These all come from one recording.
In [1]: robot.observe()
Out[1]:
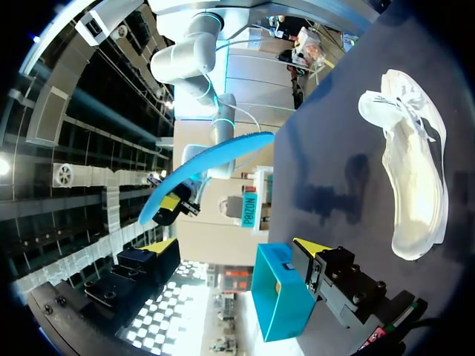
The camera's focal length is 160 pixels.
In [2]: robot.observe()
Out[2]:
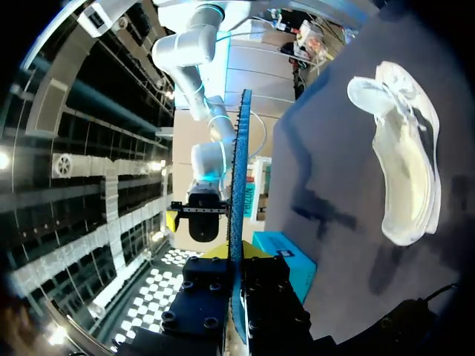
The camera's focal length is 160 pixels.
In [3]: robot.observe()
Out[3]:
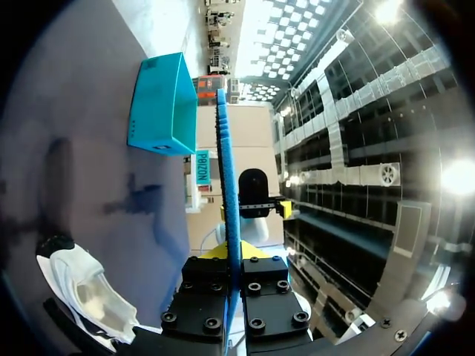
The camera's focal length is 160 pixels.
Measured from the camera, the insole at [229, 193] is 8 centimetres away.
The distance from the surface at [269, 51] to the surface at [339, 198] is 625 centimetres.
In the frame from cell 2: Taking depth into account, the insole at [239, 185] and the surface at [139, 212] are 631 centimetres apart.
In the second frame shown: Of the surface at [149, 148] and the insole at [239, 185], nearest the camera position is the insole at [239, 185].
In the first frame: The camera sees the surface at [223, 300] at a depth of 517 centimetres.
